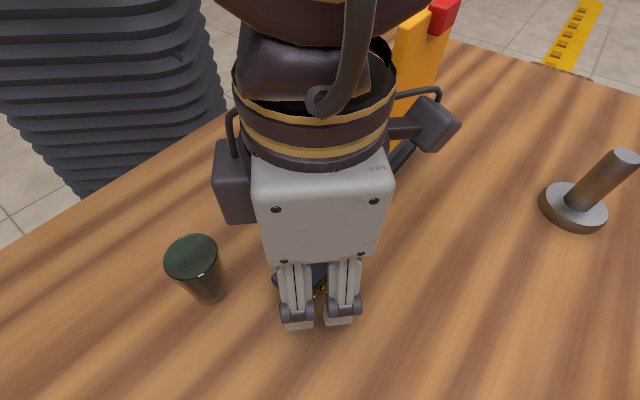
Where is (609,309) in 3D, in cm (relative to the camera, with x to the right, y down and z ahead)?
(23.8, 9.0, 25.2)

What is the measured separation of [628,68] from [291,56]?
127.11 inches

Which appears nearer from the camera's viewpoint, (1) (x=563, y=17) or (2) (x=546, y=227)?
(2) (x=546, y=227)

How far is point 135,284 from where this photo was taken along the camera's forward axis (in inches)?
10.13

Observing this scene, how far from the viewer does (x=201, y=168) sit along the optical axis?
34.3cm

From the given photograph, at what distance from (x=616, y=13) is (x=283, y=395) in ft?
14.042

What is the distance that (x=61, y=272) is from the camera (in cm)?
26.3

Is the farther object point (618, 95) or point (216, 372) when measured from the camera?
point (618, 95)

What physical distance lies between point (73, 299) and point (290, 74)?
278 mm

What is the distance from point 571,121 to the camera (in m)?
0.409

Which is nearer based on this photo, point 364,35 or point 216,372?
point 364,35

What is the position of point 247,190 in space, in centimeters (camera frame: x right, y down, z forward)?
(-3.4, -0.4, 14.2)

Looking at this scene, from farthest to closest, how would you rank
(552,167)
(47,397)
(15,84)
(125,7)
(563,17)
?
(563,17) > (15,84) > (125,7) > (552,167) > (47,397)

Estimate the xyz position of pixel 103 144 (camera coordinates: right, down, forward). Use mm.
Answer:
(-501, -129, 710)

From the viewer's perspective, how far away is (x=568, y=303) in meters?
0.254

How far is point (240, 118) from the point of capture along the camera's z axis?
0.122 metres

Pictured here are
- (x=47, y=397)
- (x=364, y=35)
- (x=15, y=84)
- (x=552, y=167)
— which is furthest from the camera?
(x=15, y=84)

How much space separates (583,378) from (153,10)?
28.69 inches

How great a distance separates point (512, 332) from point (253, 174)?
0.242m

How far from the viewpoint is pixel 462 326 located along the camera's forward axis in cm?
24.1

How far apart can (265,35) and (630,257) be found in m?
0.375

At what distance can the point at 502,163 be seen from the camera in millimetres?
357

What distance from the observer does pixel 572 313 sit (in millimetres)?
249
